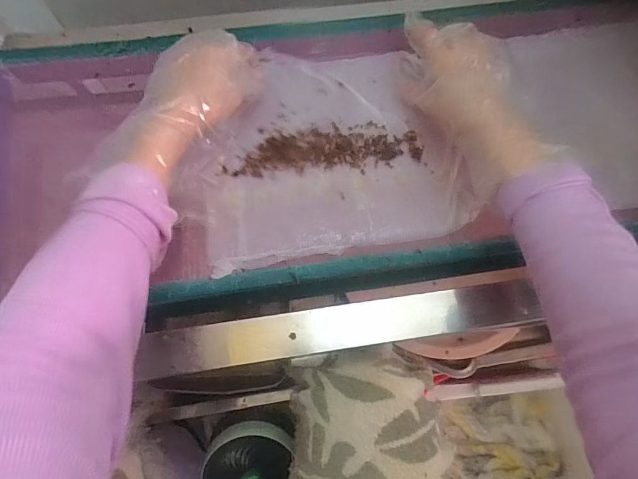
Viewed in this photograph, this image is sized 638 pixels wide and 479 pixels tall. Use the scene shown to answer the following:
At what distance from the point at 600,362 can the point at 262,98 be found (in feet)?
1.143

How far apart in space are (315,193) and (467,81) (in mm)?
161

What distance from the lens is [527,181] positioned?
12.28 inches

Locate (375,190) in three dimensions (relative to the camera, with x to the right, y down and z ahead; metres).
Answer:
(0.054, -0.047, 0.392)

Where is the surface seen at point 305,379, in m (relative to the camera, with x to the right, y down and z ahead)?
(-0.014, 0.146, 0.428)

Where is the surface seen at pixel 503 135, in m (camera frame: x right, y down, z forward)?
(0.145, -0.082, 0.325)

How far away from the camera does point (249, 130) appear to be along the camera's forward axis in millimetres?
398

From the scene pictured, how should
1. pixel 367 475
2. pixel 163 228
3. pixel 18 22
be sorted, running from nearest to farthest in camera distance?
pixel 163 228
pixel 367 475
pixel 18 22

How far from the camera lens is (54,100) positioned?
1.691 feet

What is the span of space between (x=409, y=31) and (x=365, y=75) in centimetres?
5.8

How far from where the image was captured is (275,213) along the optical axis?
1.233 feet

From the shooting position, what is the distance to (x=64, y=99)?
52.7 cm

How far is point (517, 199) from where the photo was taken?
0.323 m

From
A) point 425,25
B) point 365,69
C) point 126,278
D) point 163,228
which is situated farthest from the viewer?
point 365,69

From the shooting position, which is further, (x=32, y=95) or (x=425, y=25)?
(x=32, y=95)

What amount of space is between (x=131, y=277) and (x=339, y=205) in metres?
0.193

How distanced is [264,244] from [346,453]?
198 millimetres

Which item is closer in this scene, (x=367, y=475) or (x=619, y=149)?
(x=367, y=475)

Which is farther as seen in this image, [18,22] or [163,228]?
[18,22]

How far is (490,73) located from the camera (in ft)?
1.156

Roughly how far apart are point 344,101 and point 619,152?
27.3cm

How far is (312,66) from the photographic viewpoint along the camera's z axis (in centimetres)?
43.0

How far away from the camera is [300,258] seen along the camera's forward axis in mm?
366
